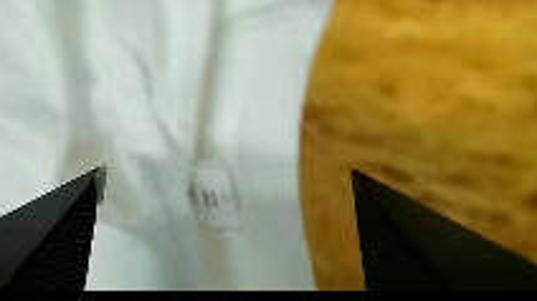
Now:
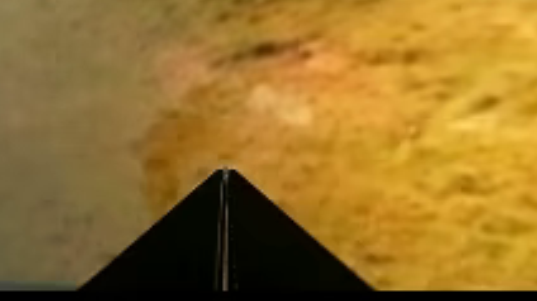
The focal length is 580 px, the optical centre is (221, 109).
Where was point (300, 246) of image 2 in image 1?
on the gripper
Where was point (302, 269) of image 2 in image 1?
on the gripper
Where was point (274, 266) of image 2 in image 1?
on the gripper
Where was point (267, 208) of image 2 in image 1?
on the gripper
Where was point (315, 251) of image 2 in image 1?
on the gripper
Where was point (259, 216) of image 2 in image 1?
on the gripper
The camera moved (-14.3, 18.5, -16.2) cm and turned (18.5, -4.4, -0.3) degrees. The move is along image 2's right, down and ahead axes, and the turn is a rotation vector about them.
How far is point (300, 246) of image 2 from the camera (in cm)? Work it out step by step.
In image 1: it moves with the camera, so can't triangulate
Depth by eye ≈ 14.7 cm
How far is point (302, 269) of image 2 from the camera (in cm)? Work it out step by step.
In image 1: it moves with the camera, so can't triangulate
Depth by eye ≈ 13.3 cm
